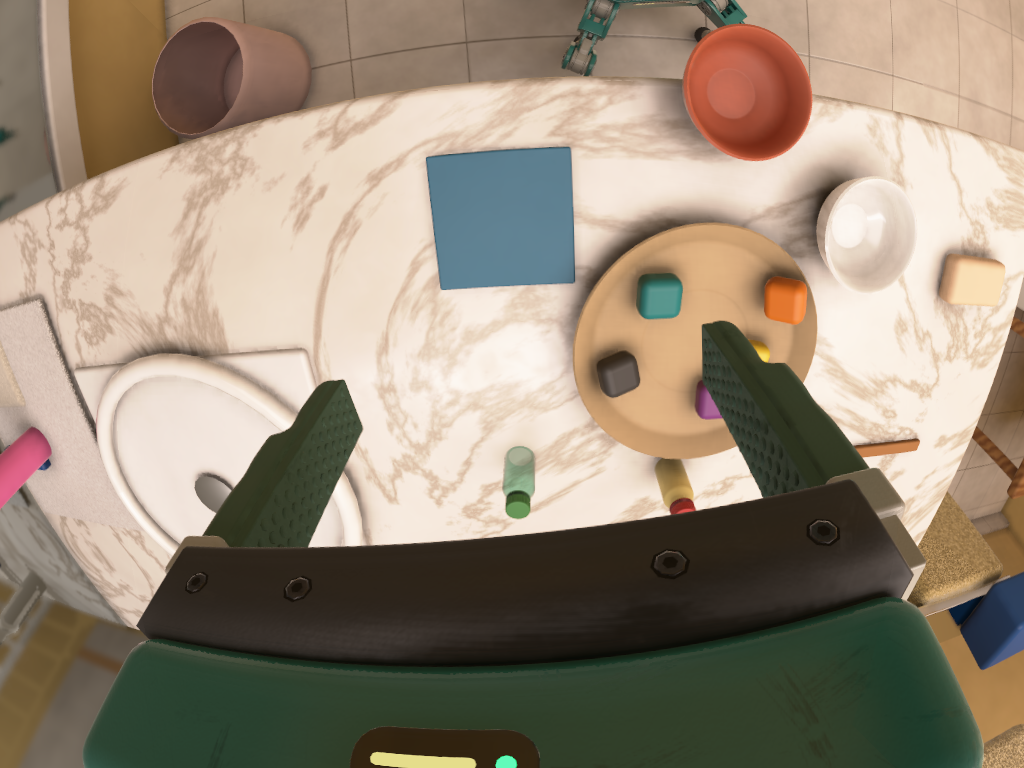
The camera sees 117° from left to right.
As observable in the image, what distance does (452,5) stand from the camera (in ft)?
3.219

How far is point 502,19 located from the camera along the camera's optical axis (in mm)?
998

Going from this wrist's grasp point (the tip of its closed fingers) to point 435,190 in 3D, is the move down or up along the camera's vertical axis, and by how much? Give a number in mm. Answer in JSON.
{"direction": "up", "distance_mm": 147}

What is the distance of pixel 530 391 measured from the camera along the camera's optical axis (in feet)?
1.489

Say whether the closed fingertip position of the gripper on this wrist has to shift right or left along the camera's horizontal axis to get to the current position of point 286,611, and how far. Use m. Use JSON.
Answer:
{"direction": "left", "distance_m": 0.034}

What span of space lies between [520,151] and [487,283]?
10.9cm

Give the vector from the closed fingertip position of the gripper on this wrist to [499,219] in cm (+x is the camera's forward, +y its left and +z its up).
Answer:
(22.1, 1.3, 12.5)

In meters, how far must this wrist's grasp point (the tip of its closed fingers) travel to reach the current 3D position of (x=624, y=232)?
0.269

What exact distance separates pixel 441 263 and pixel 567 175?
0.121 m

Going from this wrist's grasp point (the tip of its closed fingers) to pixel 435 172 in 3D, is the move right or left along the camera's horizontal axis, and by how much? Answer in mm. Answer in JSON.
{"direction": "left", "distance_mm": 61}

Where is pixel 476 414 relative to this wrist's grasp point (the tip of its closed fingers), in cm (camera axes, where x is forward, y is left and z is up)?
(31.6, 3.6, -3.0)

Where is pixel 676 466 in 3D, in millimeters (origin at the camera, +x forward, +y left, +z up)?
(466, -159, -80)

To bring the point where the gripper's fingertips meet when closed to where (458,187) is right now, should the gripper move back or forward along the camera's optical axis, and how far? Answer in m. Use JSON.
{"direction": "forward", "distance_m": 0.209}

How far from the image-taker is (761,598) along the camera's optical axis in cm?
4.8

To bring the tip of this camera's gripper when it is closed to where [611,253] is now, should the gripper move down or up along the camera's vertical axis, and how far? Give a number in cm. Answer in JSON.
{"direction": "up", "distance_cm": 10.3}

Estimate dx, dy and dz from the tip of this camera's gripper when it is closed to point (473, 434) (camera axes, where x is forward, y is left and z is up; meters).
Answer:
(0.327, 0.040, -0.050)

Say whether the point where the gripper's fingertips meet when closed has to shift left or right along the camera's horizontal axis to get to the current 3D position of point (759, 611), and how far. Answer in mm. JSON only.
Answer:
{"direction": "right", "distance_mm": 24}

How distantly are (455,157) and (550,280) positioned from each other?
0.123 metres

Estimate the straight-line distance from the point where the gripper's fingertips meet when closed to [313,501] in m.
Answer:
0.070

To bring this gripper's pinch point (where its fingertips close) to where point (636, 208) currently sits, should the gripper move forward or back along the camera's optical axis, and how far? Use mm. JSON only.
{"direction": "forward", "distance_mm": 216}
